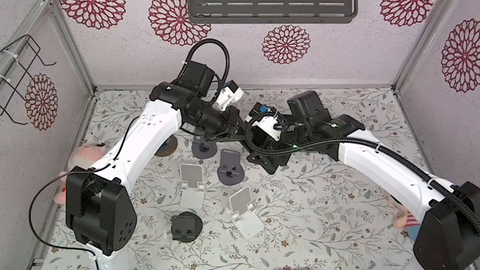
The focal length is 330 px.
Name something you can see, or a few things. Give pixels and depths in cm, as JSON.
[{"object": "white phone stand", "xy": [245, 215], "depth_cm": 89.9}, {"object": "black round phone stand", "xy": [187, 228], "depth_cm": 84.6}, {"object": "silver phone stand", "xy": [192, 176], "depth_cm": 91.4}]
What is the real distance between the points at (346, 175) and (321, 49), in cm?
45.5
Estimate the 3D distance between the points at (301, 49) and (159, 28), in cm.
50.2
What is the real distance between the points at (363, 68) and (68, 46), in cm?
106.3
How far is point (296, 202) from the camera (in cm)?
94.4
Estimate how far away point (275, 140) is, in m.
0.735
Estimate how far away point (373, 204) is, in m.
0.940
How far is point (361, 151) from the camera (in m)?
0.560
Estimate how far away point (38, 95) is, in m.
0.961
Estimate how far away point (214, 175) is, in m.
1.003
